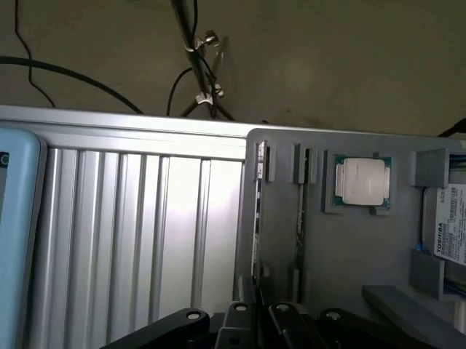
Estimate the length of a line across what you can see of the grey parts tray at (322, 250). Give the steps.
Real span ≈ 17.0 cm
Edge pixels: (243, 218), (420, 228)
Apparent span = √((420 − 243)² + (228 − 218)²) = 177 px
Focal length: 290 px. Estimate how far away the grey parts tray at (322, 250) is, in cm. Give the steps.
Distance = focal length × real span ÷ apparent span = 290 × 17.0 ÷ 177 = 27.9 cm
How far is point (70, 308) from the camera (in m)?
0.272
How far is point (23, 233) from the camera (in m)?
0.240
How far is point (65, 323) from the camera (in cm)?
27.0
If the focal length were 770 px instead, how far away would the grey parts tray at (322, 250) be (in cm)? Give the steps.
Distance = focal length × real span ÷ apparent span = 770 × 17.0 ÷ 177 = 74.0 cm
